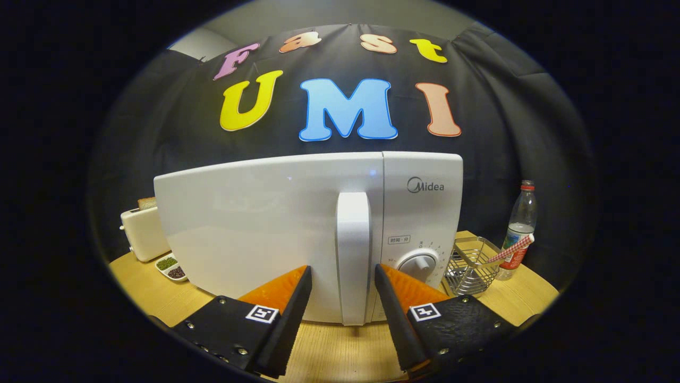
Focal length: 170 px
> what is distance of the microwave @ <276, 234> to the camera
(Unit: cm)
12.9
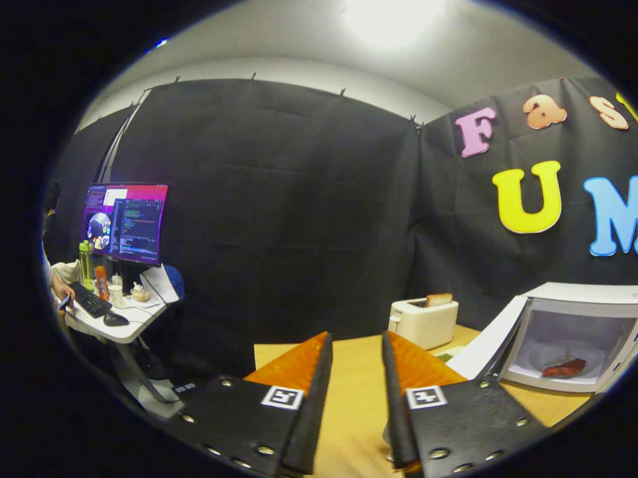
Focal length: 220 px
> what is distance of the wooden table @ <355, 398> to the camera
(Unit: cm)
31.6
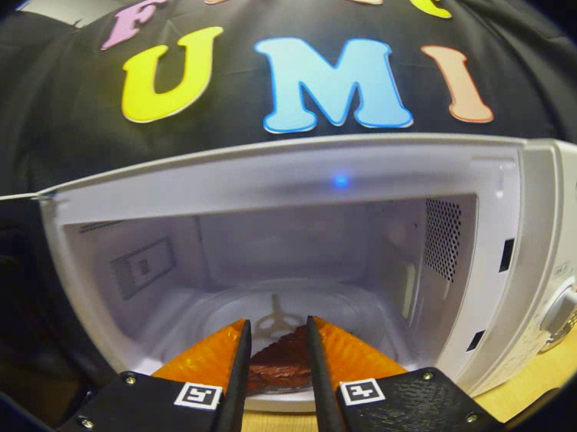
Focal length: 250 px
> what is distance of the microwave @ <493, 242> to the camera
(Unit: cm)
10.1
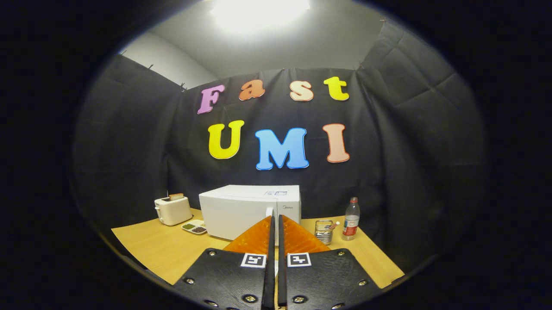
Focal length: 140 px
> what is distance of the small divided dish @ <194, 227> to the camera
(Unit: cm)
54.6
